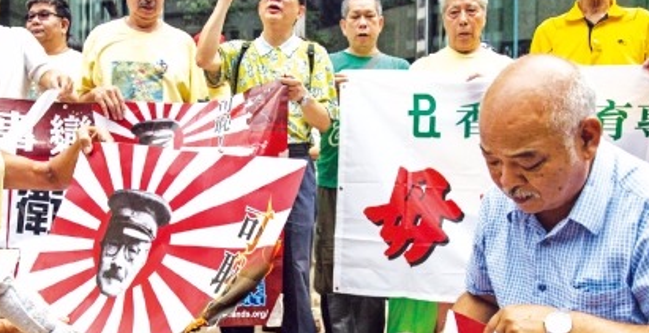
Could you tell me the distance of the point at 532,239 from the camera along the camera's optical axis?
2.12 metres

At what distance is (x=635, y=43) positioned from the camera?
4258mm

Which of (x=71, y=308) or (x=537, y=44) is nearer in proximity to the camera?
(x=71, y=308)

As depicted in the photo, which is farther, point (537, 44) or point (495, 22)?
point (495, 22)

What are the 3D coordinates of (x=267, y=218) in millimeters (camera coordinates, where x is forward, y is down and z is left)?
(2584, 145, 158)

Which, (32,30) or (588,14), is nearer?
(588,14)

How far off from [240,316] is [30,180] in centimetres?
149

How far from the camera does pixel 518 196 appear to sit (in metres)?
2.01

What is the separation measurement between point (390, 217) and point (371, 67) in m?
0.98

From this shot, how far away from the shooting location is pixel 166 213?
8.76ft

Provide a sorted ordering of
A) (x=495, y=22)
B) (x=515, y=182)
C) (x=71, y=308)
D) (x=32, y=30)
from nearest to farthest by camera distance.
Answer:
(x=515, y=182)
(x=71, y=308)
(x=32, y=30)
(x=495, y=22)

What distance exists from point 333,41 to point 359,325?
5757 millimetres

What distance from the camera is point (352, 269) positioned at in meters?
4.20

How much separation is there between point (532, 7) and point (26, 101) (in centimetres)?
656

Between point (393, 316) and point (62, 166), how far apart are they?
6.48 feet

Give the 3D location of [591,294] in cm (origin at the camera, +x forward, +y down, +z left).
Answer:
(201, 27, -57)

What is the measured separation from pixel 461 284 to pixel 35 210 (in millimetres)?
2004

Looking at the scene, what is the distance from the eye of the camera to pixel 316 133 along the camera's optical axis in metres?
4.38

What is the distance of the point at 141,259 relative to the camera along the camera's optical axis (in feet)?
8.55

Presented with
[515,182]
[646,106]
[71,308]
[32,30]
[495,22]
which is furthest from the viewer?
[495,22]

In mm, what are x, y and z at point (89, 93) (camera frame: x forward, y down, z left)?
(4065, -322, 1040)

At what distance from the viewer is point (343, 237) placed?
13.8 ft

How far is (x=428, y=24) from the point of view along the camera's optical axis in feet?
32.6
